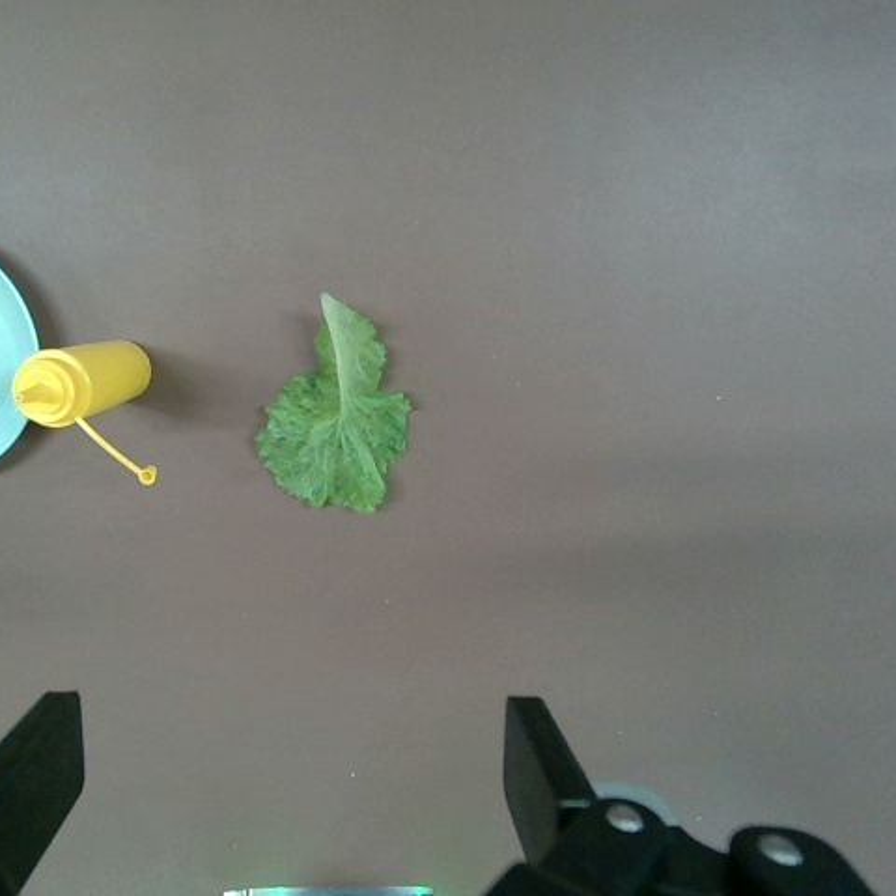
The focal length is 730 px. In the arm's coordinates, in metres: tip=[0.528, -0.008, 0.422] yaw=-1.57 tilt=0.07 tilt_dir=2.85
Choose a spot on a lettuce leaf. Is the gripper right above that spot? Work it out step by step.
Lettuce leaf: at (329, 443)
Spot straight below the gripper: (338, 433)
Offset right in the image ≈ -0.008 m
Offset up in the image ≈ -0.008 m
Image right, in the arm's axes = (cos(yaw), sin(yaw)) = (cos(-1.57), sin(-1.57)) = (0.001, -1.000)
Image up, in the arm's axes = (-sin(yaw), cos(yaw)) = (1.000, 0.001)
Move = offset right · image right + offset up · image up = -0.008 · (0.001, -1.000) + (-0.008) · (1.000, 0.001) = (-0.008, 0.008) m
Target = tip + move = (0.528, -0.008) + (-0.008, 0.008) = (0.520, 0.000) m
Distance to move = √((-0.008)² + 0.008²) = 0.011 m
Lined up (within 0.02 m)? 0.011 < 0.02, so yes
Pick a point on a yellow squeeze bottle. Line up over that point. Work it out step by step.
Yellow squeeze bottle: at (64, 387)
Spot straight below the gripper: (338, 433)
Offset right in the image ≈ -0.159 m
Offset up in the image ≈ 0.051 m
Image right, in the arm's axes = (cos(yaw), sin(yaw)) = (cos(-1.57), sin(-1.57)) = (0.001, -1.000)
Image up, in the arm's axes = (-sin(yaw), cos(yaw)) = (1.000, 0.001)
Move = offset right · image right + offset up · image up = -0.159 · (0.001, -1.000) + 0.051 · (1.000, 0.001) = (0.051, 0.159) m
Target = tip + move = (0.528, -0.008) + (0.051, 0.159) = (0.579, 0.151) m
Distance to move = √(0.051² + 0.159²) = 0.167 m
Lined up before moving (within 0.02 m)? 0.167 ≥ 0.02, so no
